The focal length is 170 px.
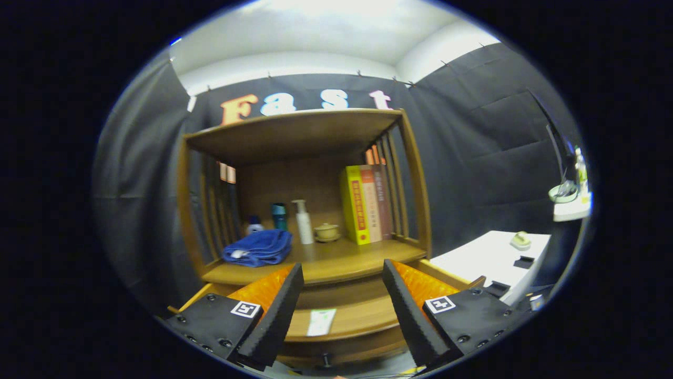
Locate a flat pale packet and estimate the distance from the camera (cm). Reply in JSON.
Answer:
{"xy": [321, 321], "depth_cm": 28.0}

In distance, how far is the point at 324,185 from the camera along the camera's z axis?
2.474 ft

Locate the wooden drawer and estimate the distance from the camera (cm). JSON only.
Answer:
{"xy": [347, 316], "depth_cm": 29.9}

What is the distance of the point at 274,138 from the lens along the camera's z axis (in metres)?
0.466

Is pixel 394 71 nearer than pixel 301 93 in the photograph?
No

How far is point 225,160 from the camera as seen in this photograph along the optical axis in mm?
546

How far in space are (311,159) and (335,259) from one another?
51.1cm

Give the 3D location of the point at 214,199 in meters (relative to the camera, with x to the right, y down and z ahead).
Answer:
(-0.419, 0.013, 0.464)

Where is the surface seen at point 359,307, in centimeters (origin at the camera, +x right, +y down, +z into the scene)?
(4.4, 30.1, 32.4)

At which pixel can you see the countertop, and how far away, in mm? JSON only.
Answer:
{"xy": [342, 263], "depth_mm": 401}

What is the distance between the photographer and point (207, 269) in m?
0.326

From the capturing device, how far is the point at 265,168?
0.720 metres

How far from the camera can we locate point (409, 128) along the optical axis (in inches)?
15.66

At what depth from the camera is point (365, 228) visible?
1.828 feet

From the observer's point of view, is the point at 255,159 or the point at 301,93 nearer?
the point at 255,159

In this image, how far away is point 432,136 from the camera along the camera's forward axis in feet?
4.509

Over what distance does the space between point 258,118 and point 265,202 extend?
18.20 inches

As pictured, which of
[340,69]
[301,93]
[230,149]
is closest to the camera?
[230,149]

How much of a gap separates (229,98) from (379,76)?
5.312 feet

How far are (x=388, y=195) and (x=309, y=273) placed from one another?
0.387 meters
